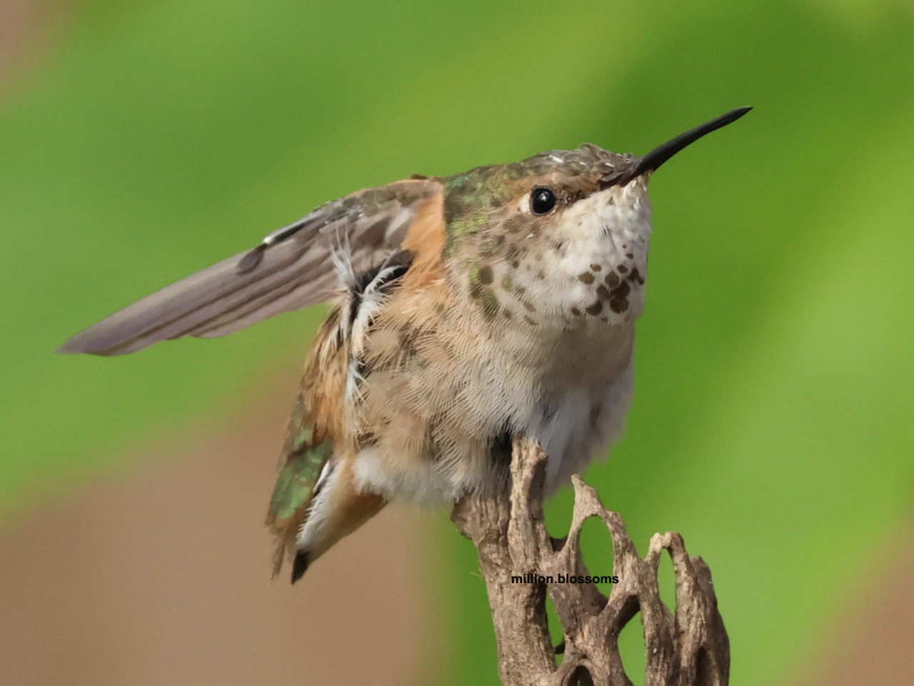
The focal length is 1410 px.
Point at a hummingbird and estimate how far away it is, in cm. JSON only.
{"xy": [437, 332], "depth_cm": 14.9}
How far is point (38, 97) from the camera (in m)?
0.183
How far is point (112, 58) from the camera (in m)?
0.183
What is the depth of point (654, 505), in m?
0.179
